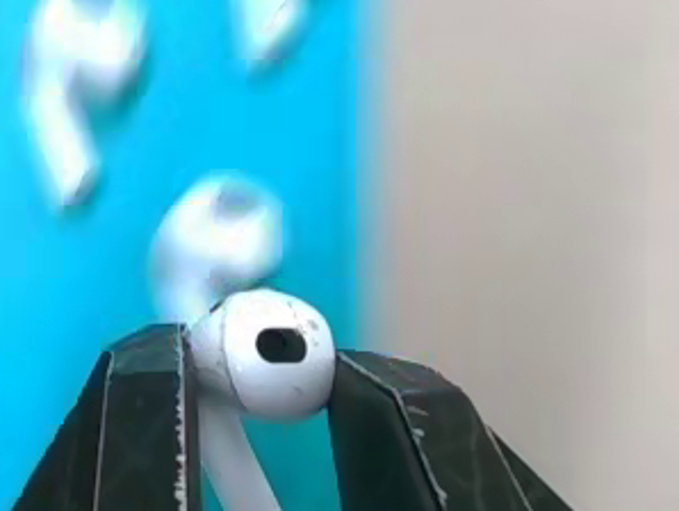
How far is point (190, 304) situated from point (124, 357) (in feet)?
0.196

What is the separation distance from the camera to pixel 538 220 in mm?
164

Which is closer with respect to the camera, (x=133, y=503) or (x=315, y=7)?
(x=133, y=503)

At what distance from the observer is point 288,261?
15.2 cm

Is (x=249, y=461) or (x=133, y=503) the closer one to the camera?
(x=133, y=503)

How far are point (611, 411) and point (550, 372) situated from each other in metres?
0.013

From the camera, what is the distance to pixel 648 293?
169mm

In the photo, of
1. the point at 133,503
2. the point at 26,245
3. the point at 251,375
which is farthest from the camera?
the point at 26,245

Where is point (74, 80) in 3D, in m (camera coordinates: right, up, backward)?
(-0.043, 0.029, -0.144)

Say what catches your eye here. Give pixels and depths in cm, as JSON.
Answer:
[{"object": "earbud", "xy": [251, 386], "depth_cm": 9.5}]

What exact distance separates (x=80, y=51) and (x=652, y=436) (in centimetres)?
12.0

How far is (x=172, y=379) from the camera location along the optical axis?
0.081m

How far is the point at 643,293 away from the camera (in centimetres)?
16.9

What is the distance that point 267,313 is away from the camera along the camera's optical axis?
0.320ft

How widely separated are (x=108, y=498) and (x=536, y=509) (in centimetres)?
3.3

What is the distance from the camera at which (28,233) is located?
14.3 cm

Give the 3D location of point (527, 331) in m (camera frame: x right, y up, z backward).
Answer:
(0.032, -0.013, -0.162)

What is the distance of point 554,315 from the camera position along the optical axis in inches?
6.45
